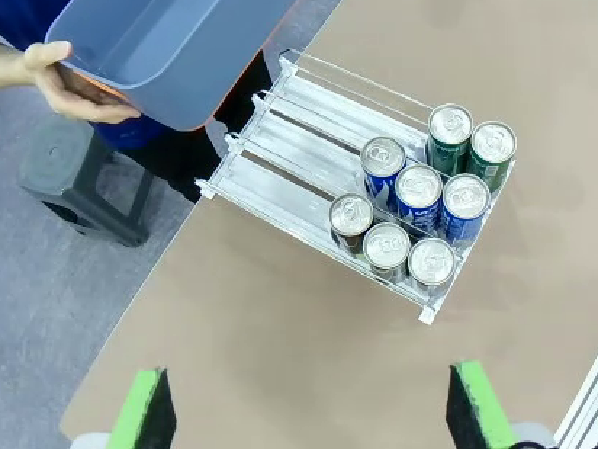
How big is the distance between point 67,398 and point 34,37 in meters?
1.432

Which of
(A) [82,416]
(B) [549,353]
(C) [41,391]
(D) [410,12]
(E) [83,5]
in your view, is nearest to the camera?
(E) [83,5]

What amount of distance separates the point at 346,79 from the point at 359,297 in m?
0.330

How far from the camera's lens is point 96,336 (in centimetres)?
171.1

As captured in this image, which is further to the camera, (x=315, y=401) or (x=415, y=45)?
(x=415, y=45)

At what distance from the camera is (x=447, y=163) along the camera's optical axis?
1.998 ft

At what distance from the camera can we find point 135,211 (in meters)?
1.752

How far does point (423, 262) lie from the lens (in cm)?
55.1

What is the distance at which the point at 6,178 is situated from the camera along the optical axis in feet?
6.538

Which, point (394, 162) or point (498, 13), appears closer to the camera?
point (394, 162)

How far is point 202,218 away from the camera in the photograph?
2.497 ft

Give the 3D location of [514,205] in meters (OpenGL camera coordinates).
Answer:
(0.292, 0.025, -0.668)

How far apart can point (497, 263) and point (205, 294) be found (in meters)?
0.403

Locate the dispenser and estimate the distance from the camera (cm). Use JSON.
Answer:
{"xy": [312, 137], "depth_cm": 75.4}

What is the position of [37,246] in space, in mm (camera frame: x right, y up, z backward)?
(-1020, -89, -1862)

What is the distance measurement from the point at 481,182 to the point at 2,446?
1.938 m

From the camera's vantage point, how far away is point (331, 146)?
2.440 ft

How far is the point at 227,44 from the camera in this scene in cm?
48.6
